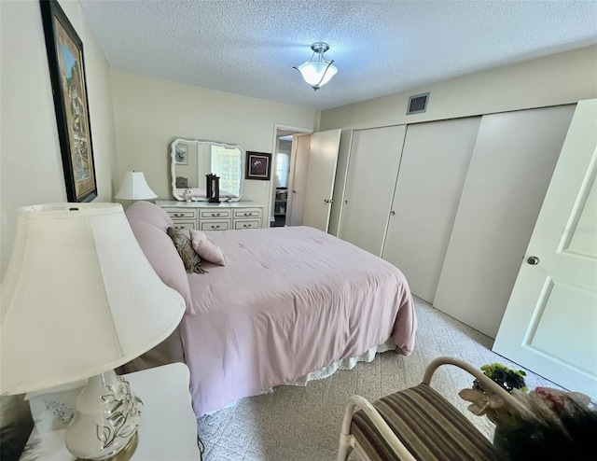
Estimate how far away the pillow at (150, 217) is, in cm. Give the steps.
Endpoints: (128, 207), (173, 224)
True span ≈ 37.2 cm
Span in pixels = √((173 - 128)² + (224 - 207)²) = 48 px
Focal length ≈ 240 px
Depth = focal length · true span / span in pixels = 240 · 37.2 / 48 = 186.0 cm
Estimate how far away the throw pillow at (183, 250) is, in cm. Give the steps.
Endpoints: (174, 227), (198, 274)
True span ≈ 36.0 cm
Span in pixels = √((198 - 174)² + (274 - 227)²) = 53 px
Depth = focal length · true span / span in pixels = 240 · 36.0 / 53 = 163.0 cm
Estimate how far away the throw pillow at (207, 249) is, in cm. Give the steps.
Endpoints: (189, 230), (224, 265)
True span ≈ 34.3 cm
Span in pixels = √((224 - 189)² + (265 - 230)²) = 49 px
Depth = focal length · true span / span in pixels = 240 · 34.3 / 49 = 168.0 cm
